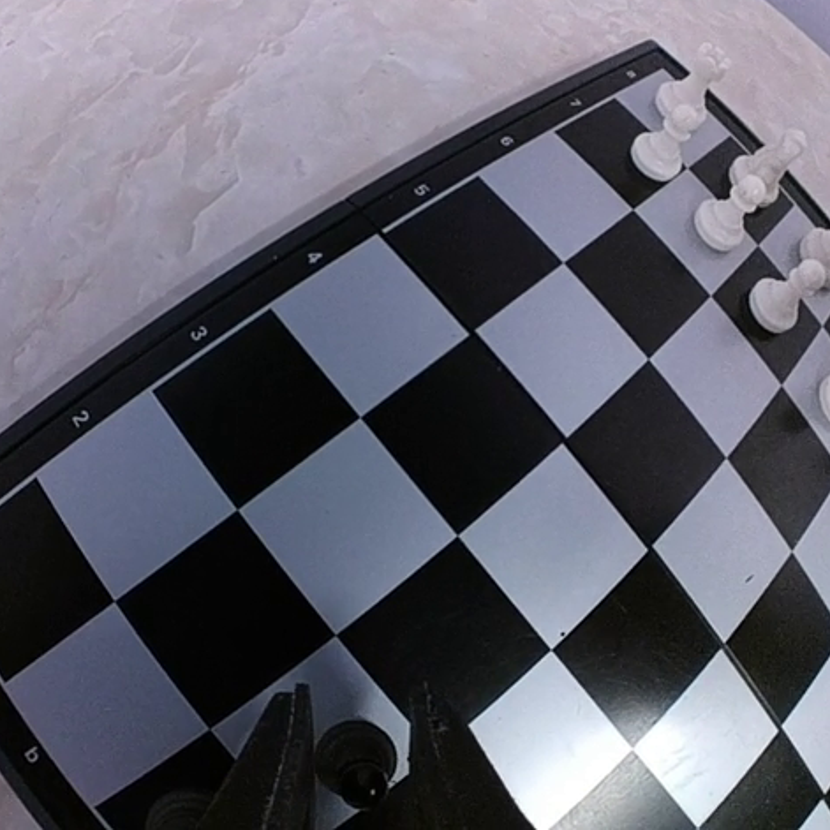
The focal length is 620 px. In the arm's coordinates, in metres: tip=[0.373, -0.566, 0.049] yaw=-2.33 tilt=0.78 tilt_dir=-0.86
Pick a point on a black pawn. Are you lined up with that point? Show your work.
Black pawn: pixel (355, 760)
Where the gripper would land, going straight down: (351, 700)
Error right in the image ≈ 0.000 m
Error up in the image ≈ -0.010 m
Image right, in the arm's axes = (cos(yaw), sin(yaw)) = (cos(-2.33), sin(-2.33)) = (-0.688, -0.725)
Image up, in the arm's axes = (-sin(yaw), cos(yaw)) = (0.725, -0.688)
Move = error right × image right + error up × image up = 0.000 × (-0.688, -0.725) + (-0.010) × (0.725, -0.688) = (-0.007, 0.007) m
Target = tip + move = (0.373, -0.566) + (-0.007, 0.007) = (0.366, -0.559) m
Length of the move = √((-0.007)² + 0.007²) = 0.010 m
Lined up (within 0.02 m)? 0.010 < 0.02, so yes
